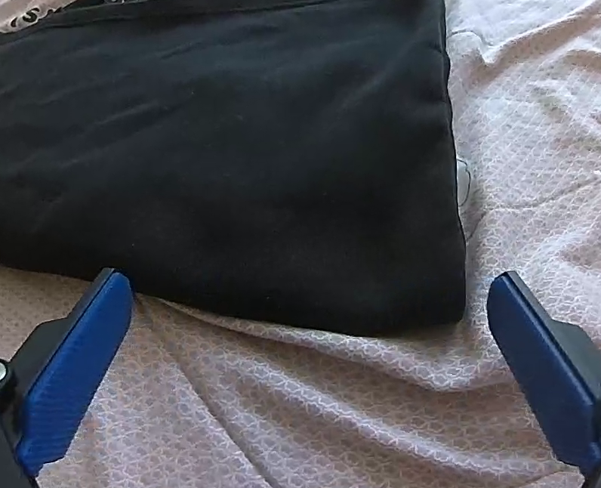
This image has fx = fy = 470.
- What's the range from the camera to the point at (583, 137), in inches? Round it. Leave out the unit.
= 7
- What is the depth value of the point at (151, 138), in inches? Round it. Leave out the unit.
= 8
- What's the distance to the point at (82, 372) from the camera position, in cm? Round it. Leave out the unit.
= 9
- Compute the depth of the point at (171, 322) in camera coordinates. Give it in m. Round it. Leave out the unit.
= 0.17
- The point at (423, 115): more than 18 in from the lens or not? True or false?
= False.
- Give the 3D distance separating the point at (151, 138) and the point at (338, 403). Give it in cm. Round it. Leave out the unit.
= 14
